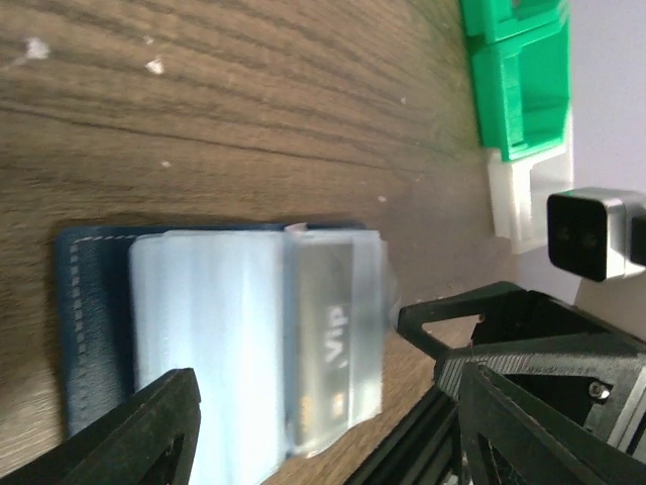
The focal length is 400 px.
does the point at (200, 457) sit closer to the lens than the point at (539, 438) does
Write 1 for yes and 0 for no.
0
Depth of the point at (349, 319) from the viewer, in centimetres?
18.6 centimeters
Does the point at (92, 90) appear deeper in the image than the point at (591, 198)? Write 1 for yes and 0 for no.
0
